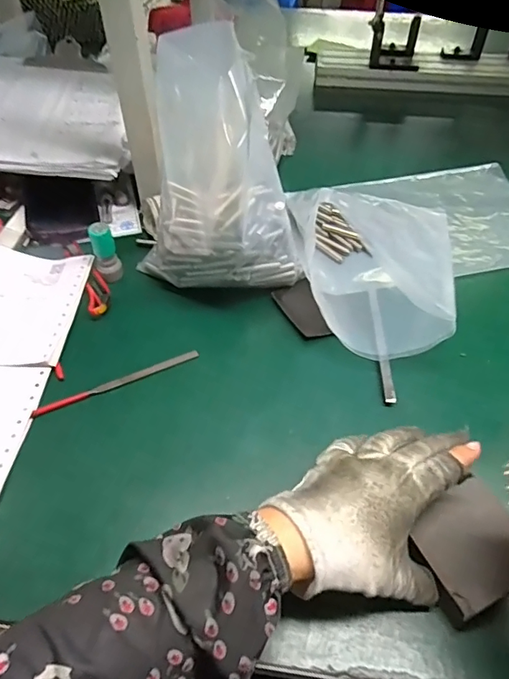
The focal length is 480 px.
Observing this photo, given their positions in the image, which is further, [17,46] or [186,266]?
[17,46]

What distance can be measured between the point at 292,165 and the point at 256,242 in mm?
554

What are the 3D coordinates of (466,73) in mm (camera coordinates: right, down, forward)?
(369, -463, 844)

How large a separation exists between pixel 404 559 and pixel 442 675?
0.067 metres

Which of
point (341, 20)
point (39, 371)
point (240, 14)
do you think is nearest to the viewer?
point (39, 371)

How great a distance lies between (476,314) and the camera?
1.562 feet

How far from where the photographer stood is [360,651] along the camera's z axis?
11.30 inches

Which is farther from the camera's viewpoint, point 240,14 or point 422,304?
point 240,14

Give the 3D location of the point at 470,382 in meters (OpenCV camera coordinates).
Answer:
(0.187, 0.037, 0.419)

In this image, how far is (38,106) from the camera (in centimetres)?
65.8

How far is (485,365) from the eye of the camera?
43.0cm

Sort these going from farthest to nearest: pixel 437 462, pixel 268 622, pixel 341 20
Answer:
pixel 341 20 → pixel 437 462 → pixel 268 622

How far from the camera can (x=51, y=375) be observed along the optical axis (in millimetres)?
423

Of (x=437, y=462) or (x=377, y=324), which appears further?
(x=377, y=324)

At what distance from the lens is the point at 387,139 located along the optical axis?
920 mm

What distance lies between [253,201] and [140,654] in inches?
14.01

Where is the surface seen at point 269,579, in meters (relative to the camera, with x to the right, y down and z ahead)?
(0.008, 0.123, 0.250)

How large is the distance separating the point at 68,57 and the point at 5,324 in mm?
526

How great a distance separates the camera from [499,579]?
11.51 inches

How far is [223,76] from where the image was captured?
34.5cm

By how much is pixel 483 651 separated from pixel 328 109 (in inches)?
33.07

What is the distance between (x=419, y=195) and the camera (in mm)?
620

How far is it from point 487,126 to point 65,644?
0.978 m
